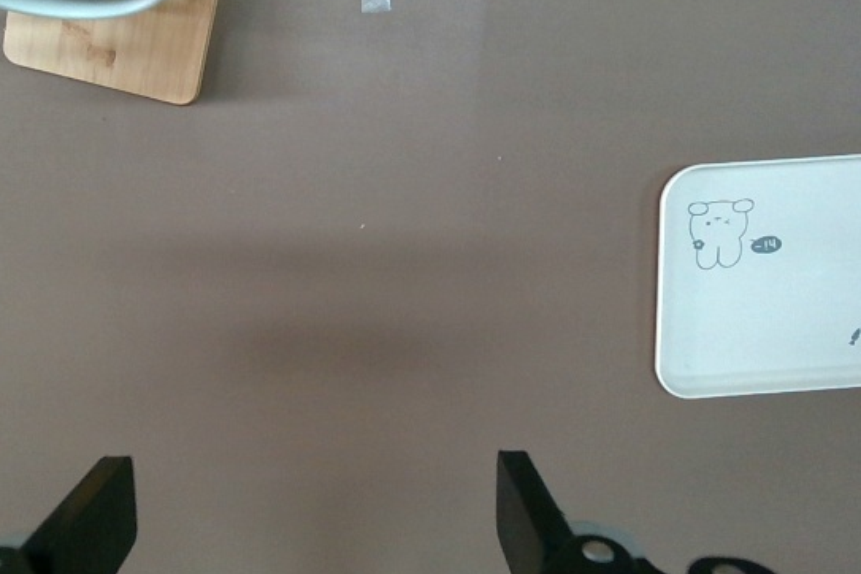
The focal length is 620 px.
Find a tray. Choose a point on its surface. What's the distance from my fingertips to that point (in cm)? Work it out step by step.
Where the fingertips would meet: pixel (319, 467), depth ≈ 16.4 cm
Tray: pixel (760, 237), depth ≈ 55.1 cm
Ahead = object depth − fingertip depth = 55.1 − 16.4 = 38.7 cm
Right of the fingertips ≈ 37.4 cm
Down from the fingertips ≈ -6.1 cm
Distance = √(ahead² + right² + down²) = √(38.7² + 37.4² + (-6.1)²) = 54.2 cm
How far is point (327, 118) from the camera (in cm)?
52.5
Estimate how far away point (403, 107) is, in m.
0.524
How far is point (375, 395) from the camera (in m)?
0.572
